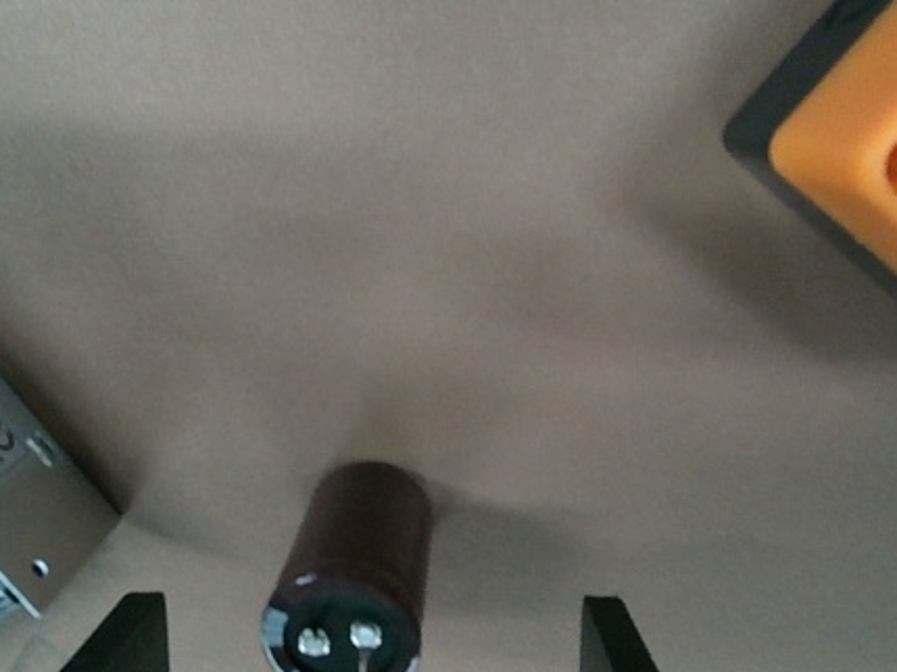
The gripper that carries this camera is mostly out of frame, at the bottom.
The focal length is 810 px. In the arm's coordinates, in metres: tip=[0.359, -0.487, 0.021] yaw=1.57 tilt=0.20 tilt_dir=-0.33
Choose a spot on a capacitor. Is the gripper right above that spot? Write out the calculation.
Capacitor: at (341, 629)
Going straight down, the gripper lands at: (373, 650)
Error right in the picture ≈ -0.003 m
Error up in the picture ≈ 0.014 m
Picture right, in the arm's axes = (cos(yaw), sin(yaw)) = (cos(1.57), sin(1.57)) = (0.001, 1.000)
Picture up, in the arm's axes = (-sin(yaw), cos(yaw)) = (-1.000, 0.001)
Move = error right × picture right + error up × picture up = -0.003 × (0.001, 1.000) + 0.014 × (-1.000, 0.001) = (-0.014, -0.003) m
Goal = tip + move = (0.359, -0.487) + (-0.014, -0.003) = (0.345, -0.490) m
Distance to move = √((-0.014)² + (-0.003)²) = 0.014 m
Lined up (within 0.02 m)? 0.014 < 0.02, so yes
